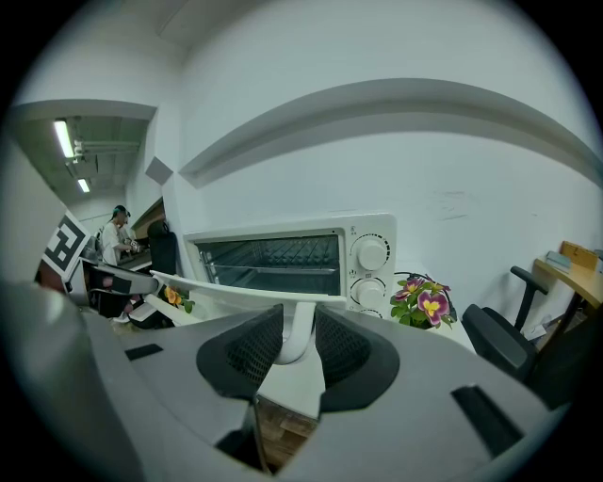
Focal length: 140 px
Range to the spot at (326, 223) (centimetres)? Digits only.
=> 18.8
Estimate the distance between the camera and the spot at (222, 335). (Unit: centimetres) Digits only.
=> 6.2
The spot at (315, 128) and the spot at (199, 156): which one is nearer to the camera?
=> spot at (315, 128)
